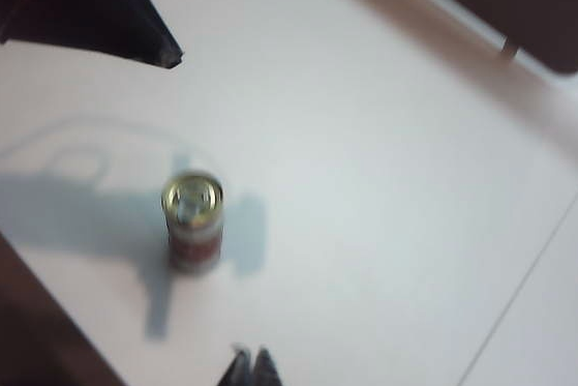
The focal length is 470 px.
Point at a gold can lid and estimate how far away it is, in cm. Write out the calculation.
Pixel: (191, 199)
Opposite edges: (161, 200), (221, 200)
Size in the image = 221 - 161 = 60 px
True size ≈ 5.0 cm
Depth = focal length · true size / size in the image = 470 · 5.0 / 60 = 39.2 cm
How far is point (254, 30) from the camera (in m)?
0.658
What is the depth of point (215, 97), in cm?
59.3
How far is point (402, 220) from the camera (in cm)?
55.7
